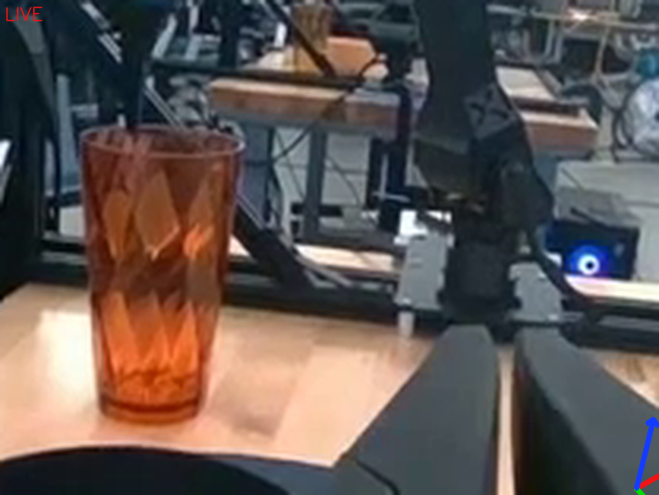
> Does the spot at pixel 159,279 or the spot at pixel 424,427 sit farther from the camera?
The spot at pixel 159,279.
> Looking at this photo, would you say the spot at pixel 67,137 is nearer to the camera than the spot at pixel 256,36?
Yes.
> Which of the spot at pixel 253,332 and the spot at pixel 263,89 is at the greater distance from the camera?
The spot at pixel 263,89.
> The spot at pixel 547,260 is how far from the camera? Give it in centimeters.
Approx. 78.4 cm.
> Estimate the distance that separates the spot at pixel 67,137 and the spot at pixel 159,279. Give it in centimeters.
Approx. 29.0 cm.
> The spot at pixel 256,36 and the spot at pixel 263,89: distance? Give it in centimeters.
Approx. 37.7 cm.
